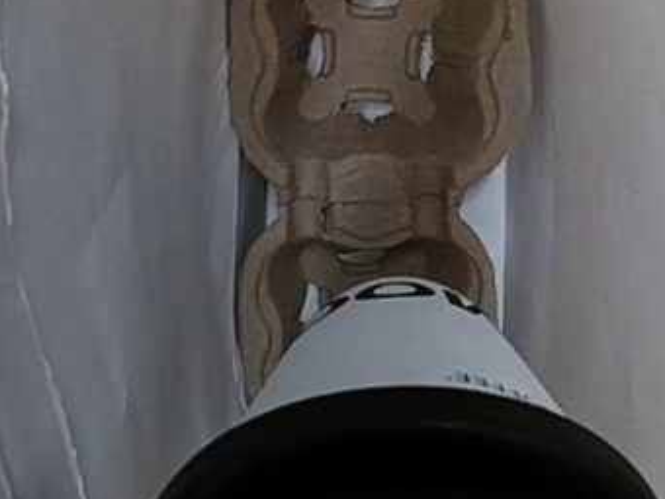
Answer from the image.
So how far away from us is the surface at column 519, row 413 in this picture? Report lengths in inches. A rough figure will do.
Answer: 3
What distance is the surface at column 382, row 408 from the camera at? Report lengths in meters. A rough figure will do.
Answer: 0.08
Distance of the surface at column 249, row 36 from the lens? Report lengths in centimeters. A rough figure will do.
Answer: 29
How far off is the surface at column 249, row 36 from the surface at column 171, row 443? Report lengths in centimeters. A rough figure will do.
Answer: 19
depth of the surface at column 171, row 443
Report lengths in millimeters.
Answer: 298
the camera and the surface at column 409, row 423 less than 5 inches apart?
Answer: yes
